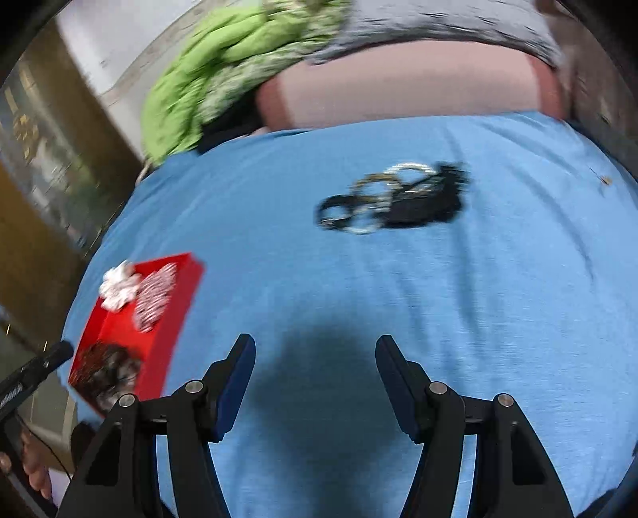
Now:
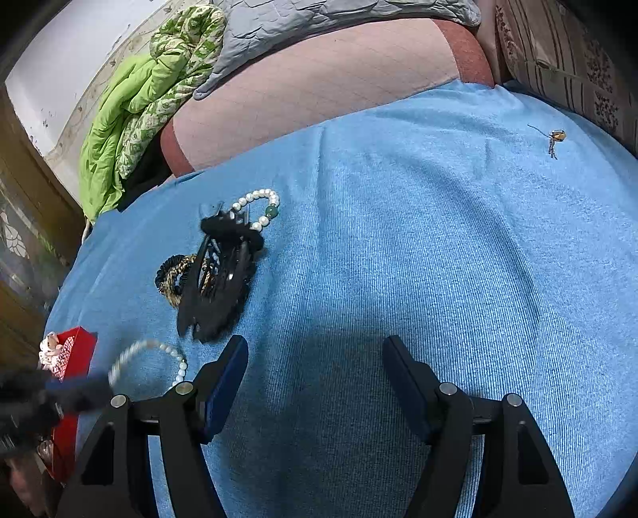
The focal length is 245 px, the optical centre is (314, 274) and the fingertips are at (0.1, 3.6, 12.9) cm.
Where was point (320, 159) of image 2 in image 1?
[455, 152]
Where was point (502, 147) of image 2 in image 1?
[575, 181]
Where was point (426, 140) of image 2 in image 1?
[529, 162]
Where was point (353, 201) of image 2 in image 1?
[494, 192]
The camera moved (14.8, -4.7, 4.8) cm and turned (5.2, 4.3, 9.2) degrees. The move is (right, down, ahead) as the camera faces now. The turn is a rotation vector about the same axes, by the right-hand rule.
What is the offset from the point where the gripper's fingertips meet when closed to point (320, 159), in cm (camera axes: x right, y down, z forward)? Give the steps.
Same point in image 1: (455, 152)
Lens distortion: too large to triangulate
Depth ~ 26.6 cm
Right of the camera ~ 0.7 cm
Down from the camera ~ -13.4 cm
From the fingertips = (right, down, depth) - fingertips = (0.7, -13.4, 26.6) - (0.1, 3.6, 12.9) = (0.6, -17.0, 13.7) cm
Between the fingers? no
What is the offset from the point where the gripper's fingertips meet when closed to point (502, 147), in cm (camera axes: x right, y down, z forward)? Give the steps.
Same point in image 1: (575, 181)
Lens distortion: too large to triangulate
Depth ~ 16.5 cm
Right of the camera ~ 18.7 cm
Down from the camera ~ -12.6 cm
From the fingertips = (right, down, depth) - fingertips = (18.7, -12.6, 16.5) - (0.1, 3.6, 12.9) = (18.6, -16.2, 3.6) cm
Between the fingers? no
